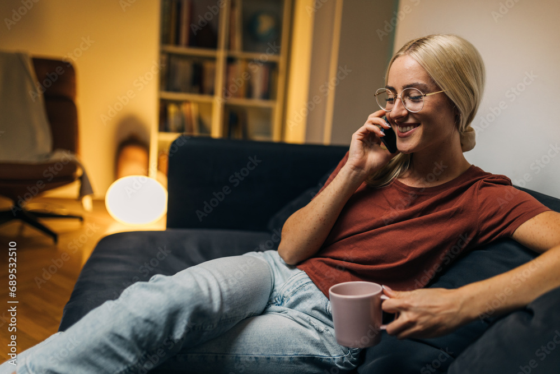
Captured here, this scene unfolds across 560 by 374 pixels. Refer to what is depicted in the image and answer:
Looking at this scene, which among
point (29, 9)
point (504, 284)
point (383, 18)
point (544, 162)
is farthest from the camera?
point (29, 9)

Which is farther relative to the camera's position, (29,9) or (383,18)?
(29,9)

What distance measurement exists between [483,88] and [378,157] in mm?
275

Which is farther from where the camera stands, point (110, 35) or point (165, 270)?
point (110, 35)

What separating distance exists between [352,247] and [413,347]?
25 centimetres

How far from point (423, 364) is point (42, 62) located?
303cm

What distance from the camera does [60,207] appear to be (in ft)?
10.6

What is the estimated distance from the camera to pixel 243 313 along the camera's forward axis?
0.90 m

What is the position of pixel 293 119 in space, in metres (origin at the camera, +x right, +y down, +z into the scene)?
(0.11, -0.52, 3.44)

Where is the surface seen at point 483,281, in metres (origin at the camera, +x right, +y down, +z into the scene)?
(0.35, 0.16, 0.76)

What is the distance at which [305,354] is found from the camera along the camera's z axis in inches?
35.2

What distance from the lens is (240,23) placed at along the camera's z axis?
11.1 ft

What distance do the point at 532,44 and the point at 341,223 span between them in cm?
70

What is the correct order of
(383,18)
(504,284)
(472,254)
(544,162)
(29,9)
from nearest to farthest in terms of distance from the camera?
(504,284)
(472,254)
(544,162)
(383,18)
(29,9)

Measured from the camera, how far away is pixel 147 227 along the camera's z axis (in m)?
2.96

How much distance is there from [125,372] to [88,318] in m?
0.11

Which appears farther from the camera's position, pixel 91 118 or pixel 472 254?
pixel 91 118

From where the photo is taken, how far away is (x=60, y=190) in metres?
3.45

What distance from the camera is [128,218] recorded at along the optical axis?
2820 millimetres

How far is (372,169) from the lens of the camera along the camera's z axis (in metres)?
1.06

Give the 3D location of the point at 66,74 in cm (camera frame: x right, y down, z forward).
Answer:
(-143, -75, 299)

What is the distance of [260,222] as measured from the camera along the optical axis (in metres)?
1.81

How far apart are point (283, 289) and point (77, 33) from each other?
3131 mm
